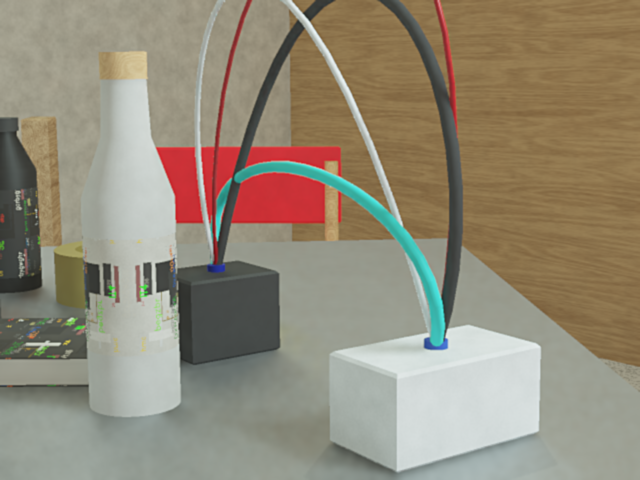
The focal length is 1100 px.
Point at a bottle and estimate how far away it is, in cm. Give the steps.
Position in the image: (129, 254)
Edge pixels: (122, 52), (134, 416)
Span in the image = sqrt((134 - 122)**2 + (416 - 52)**2) = 364 px
Actual span ~ 23.1 cm
Depth = focal length * actual span / span in the image = 1100 * 23.1 / 364 = 69.8 cm
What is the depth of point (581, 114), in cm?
376.8
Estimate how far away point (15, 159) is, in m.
1.079
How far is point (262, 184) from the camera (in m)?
2.335
